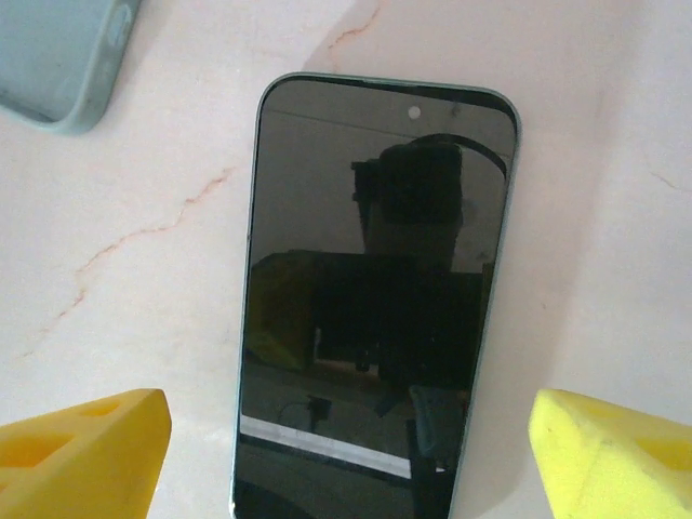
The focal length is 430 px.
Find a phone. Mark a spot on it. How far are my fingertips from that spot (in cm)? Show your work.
Where the fingertips would meet: pixel (349, 411), depth ≈ 9.4 cm
Phone: pixel (383, 177), depth ≈ 11.7 cm
Ahead = object depth - fingertip depth = 11.7 - 9.4 = 2.3 cm
Right of the fingertips ≈ 0.9 cm
Down from the fingertips ≈ -5.6 cm
Straight-line distance = √(ahead² + right² + down²) = √(2.3² + 0.9² + (-5.6)²) = 6.1 cm
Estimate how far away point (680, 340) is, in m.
0.123
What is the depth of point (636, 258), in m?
0.121
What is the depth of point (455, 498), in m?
0.137
